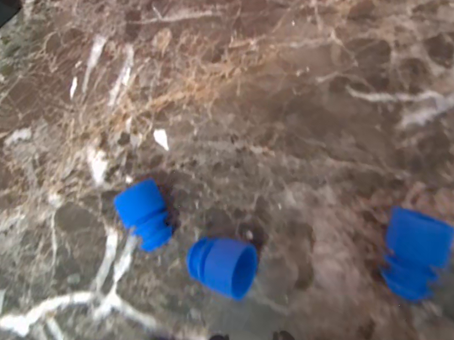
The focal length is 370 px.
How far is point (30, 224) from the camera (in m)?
0.159
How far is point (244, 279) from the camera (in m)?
0.116
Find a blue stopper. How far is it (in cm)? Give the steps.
Location: (223, 261)
Edges: (189, 254), (254, 275)
Size in pixels = √((254 - 189)² + (275 - 254)²) = 68 px
Real size ≈ 2.2 cm
Distance = focal length × real size / size in pixels = 370 × 2.2 / 68 = 12.0 cm
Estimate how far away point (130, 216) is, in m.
0.126
